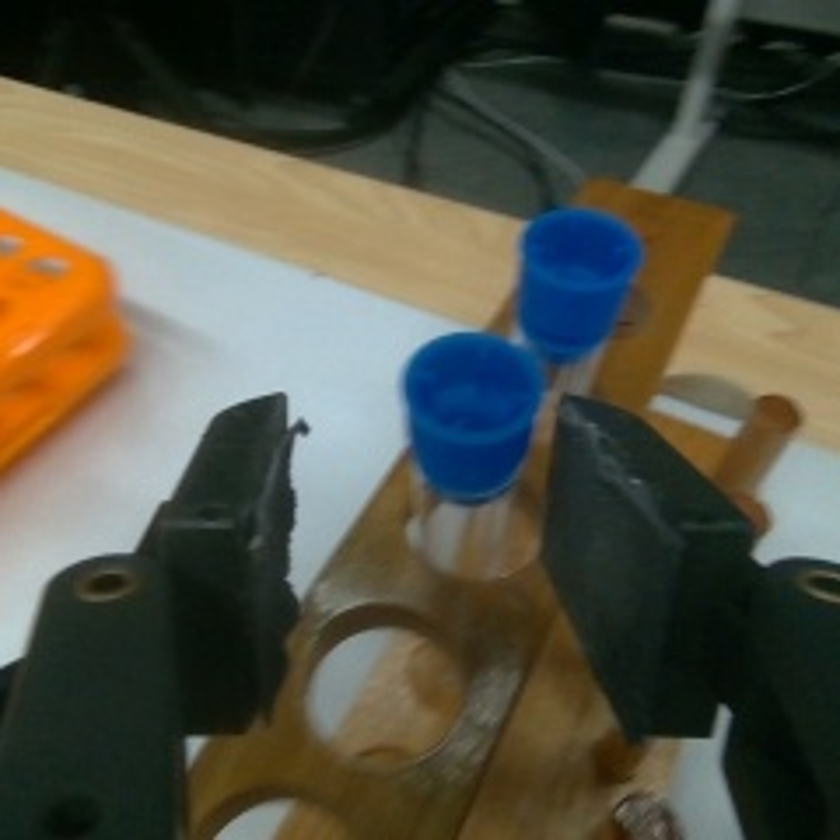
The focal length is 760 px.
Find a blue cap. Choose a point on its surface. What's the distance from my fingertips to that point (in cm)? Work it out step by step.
Where the fingertips would meet: at (405, 463), depth ≈ 11.2 cm
Blue cap: at (474, 376), depth ≈ 9.2 cm
Forward = object depth − fingertip depth = 9.2 − 11.2 = -2.0 cm
Right of the fingertips ≈ 0.7 cm
Down from the fingertips ≈ -1.2 cm
Distance = √(forward² + right² + down²) = √((-2.0)² + 0.7² + (-1.2)²) = 2.4 cm
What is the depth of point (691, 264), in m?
0.163
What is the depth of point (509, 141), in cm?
155.0
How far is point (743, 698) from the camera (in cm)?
6.7
